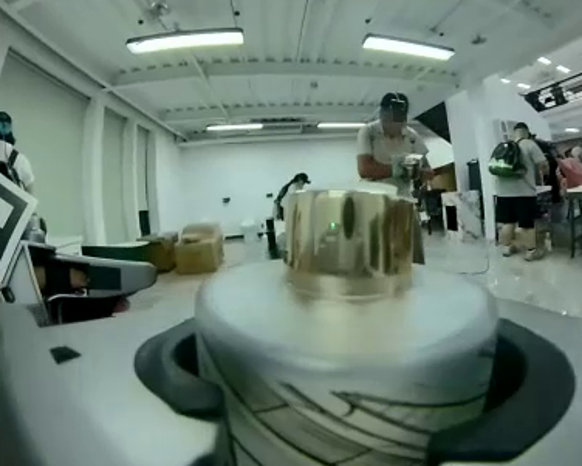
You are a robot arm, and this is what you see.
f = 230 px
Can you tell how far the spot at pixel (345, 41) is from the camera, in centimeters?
Roughly 216.1 cm.
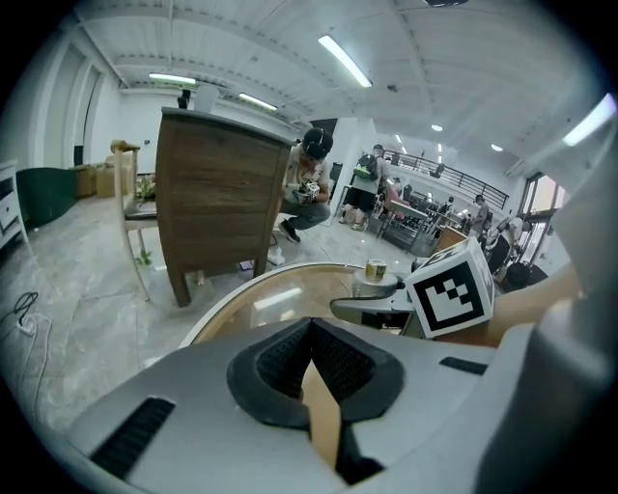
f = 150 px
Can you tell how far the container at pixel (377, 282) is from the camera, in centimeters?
Roughly 19.3 cm.
